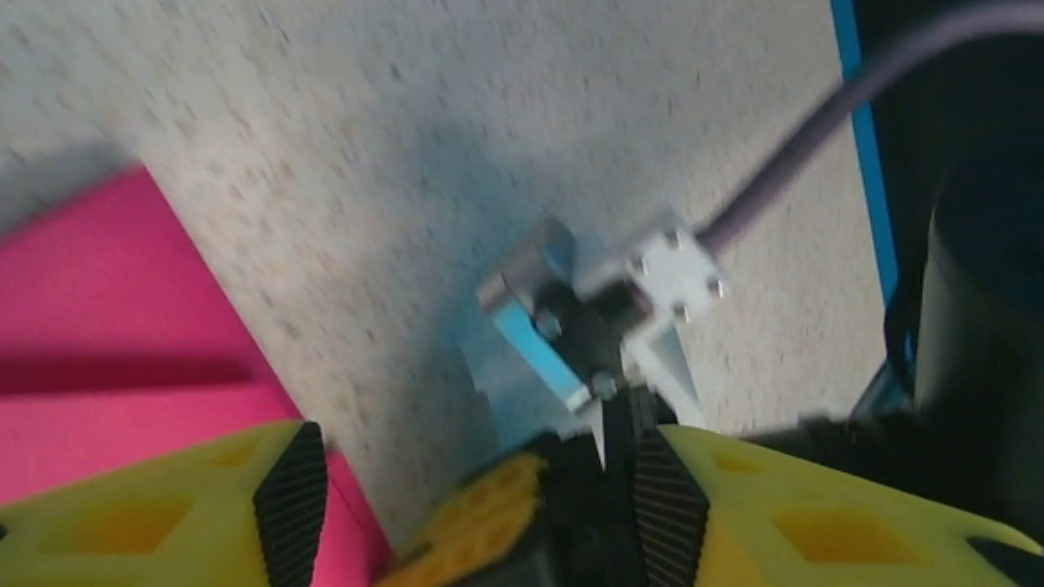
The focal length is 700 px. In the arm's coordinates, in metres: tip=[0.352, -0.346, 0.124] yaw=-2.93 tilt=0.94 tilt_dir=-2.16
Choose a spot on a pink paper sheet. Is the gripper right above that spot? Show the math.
Pink paper sheet: pixel (84, 348)
Where the gripper would land: (172, 375)
Error right in the image ~ -0.021 m
Error up in the image ~ 0.008 m
Image right, in the arm's axes = (cos(yaw), sin(yaw)) = (cos(-2.93), sin(-2.93)) = (-0.978, -0.210)
Image up, in the arm's axes = (-sin(yaw), cos(yaw)) = (0.210, -0.978)
Move = error right * image right + error up * image up = -0.021 * (-0.978, -0.210) + 0.008 * (0.210, -0.978) = (0.022, -0.003) m
Target = tip + move = (0.352, -0.346) + (0.022, -0.003) = (0.374, -0.349) m
Length of the move = sqrt(0.022**2 + (-0.003)**2) = 0.022 m
Lined up (within 0.02 m)? 0.022 >= 0.02, so no
